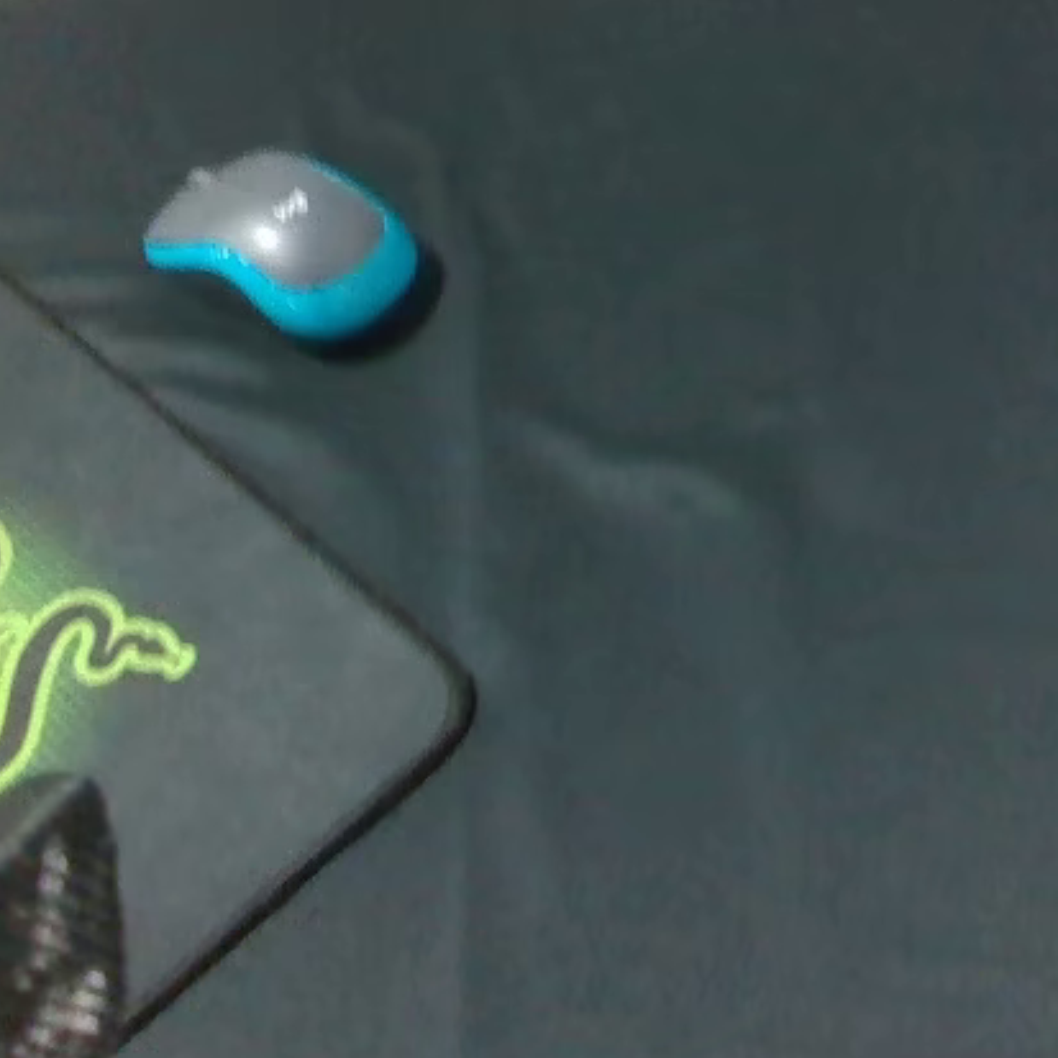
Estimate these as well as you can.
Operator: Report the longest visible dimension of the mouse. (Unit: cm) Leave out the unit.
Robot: 8.1
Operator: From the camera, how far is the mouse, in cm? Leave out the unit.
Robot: 46.5
